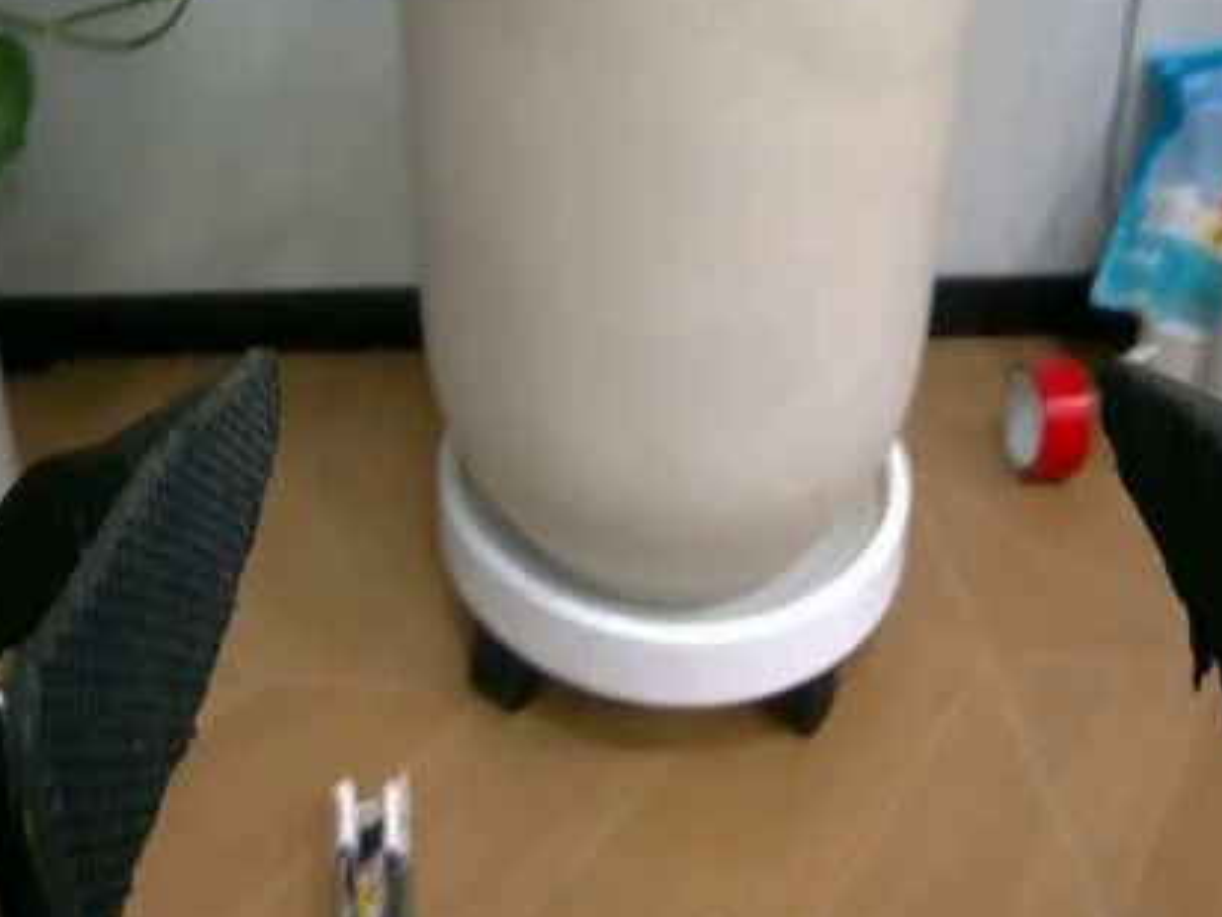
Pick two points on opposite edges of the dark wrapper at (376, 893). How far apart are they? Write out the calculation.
Actual size ≈ 4.7 cm
Endpoints: (336, 895), (410, 893)
Apparent size = sqrt((410 - 336)^2 + (895 - 893)^2) = 74 px
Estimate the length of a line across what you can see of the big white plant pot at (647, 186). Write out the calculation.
Actual size ≈ 34.1 cm
Endpoints: (418, 191), (937, 180)
Apparent size = sqrt((937 - 418)^2 + (191 - 180)^2) = 519 px
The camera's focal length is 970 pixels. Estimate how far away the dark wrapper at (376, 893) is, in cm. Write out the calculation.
Distance = focal length * actual size / apparent size = 970 * 4.7 / 74 = 61.6 cm
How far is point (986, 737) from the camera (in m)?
0.747
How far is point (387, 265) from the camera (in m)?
1.159
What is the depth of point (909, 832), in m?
0.688
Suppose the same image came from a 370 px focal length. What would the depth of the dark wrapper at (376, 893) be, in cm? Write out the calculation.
Distance = focal length * actual size / apparent size = 370 * 4.7 / 74 = 23.5 cm
